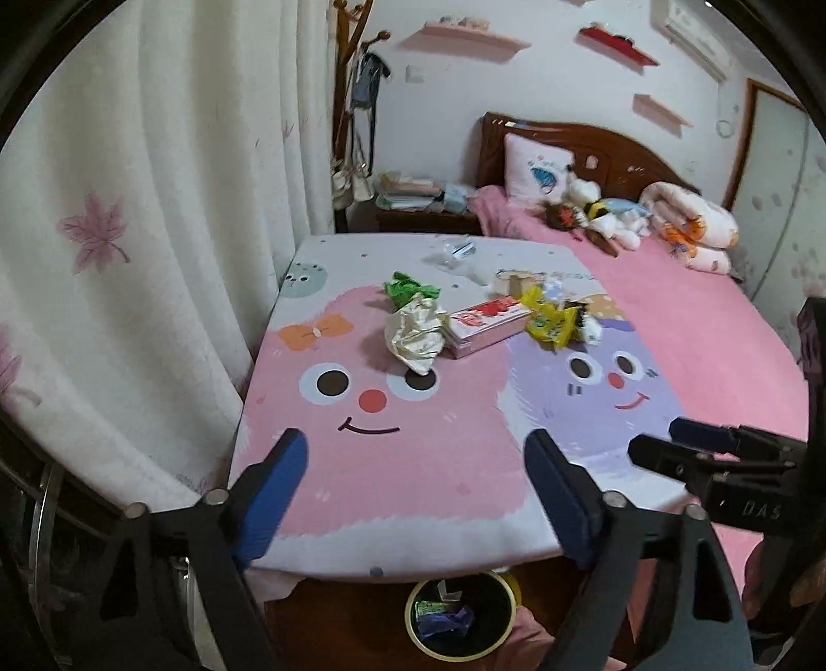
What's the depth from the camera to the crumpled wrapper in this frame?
Maybe 39 centimeters.
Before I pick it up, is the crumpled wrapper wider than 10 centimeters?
Nope
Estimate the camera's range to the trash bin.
Looks like 57 centimeters.
